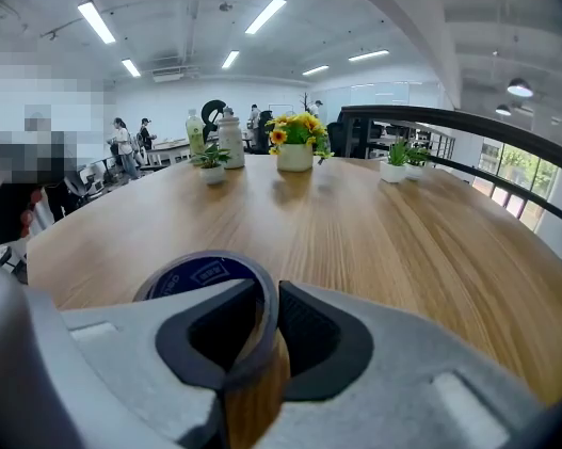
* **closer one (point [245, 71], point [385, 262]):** Point [385, 262].
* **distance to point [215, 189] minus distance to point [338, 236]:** 0.14 metres.
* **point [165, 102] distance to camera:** 3.37 metres.
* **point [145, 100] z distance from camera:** 3.05 metres.
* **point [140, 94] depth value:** 2.87 metres.
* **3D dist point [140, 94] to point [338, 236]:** 6.38 metres.
